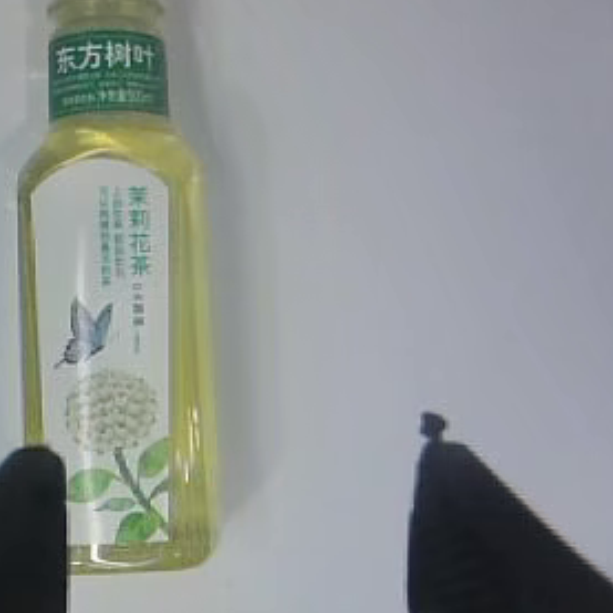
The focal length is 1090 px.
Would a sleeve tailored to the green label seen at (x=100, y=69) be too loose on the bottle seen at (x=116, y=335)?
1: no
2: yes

1

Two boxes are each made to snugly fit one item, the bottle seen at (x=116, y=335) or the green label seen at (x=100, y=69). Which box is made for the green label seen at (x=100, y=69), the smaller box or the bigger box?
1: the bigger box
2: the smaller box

2

